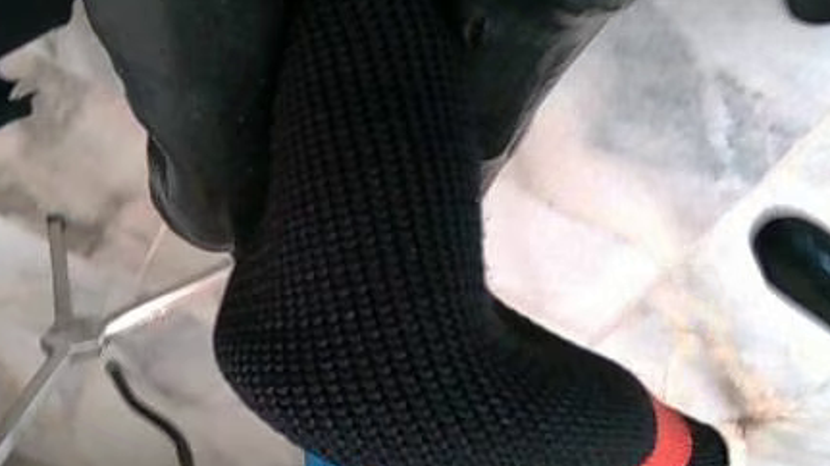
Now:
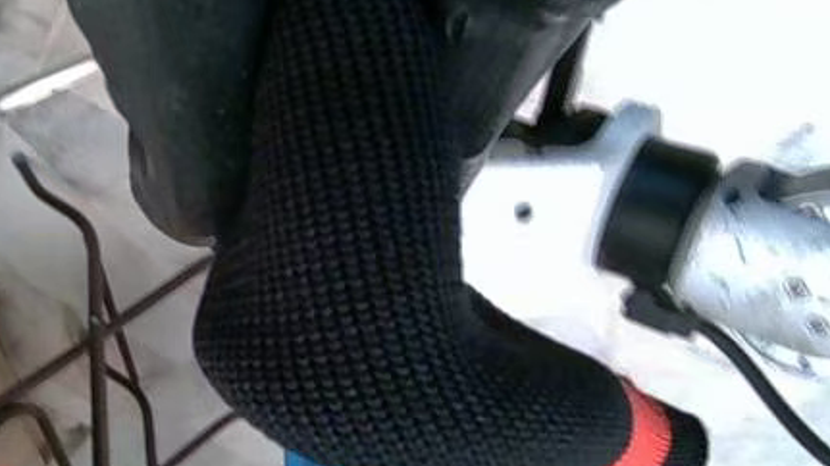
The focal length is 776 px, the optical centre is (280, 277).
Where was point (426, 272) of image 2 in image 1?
on the gripper
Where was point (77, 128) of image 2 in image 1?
[172, 337]
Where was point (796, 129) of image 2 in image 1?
out of view
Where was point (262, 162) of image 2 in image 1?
on the gripper
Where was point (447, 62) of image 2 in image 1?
on the gripper
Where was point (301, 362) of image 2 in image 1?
on the gripper
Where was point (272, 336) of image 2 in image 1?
on the gripper
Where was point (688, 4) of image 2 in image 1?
[823, 214]
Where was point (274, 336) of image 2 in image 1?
on the gripper
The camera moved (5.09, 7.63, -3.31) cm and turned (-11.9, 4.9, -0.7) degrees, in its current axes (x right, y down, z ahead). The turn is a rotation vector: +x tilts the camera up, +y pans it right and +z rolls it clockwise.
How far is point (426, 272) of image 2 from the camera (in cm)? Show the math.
In image 1: it moves with the camera, so can't triangulate
Estimated depth ≈ 5.7 cm
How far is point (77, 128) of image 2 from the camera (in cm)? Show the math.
In image 1: (172, 337)
Lens distortion: small
Without the rotation = (172, 337) rotated by (11.9, -4.9, 0.7) degrees = (103, 173)
Disparity in y = 173 - 128 = 45 px
Pixels from centre = 173 - 277 = -104 px
Depth = (focal length * move down - pixels from centre * move ahead) / disparity = (776 * 7.63 - (-104) * (-3.31)) / 45 = (5920.88 - 344.24) / 45 = 5576.64 / 45 = 123.9 cm
